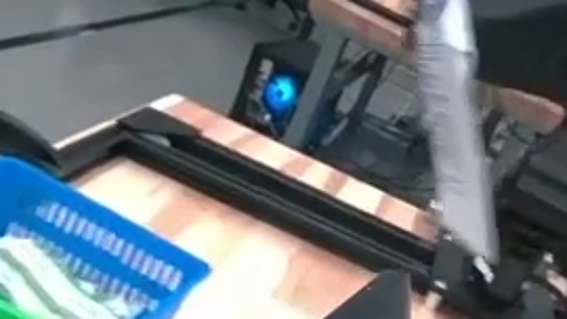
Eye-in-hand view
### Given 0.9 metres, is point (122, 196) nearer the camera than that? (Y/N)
Y.

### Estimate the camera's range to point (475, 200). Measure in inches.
5.3

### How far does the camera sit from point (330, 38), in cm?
187.6

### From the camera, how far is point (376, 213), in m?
0.720

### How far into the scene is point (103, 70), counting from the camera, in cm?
322.2

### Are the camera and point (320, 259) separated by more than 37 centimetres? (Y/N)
Y.

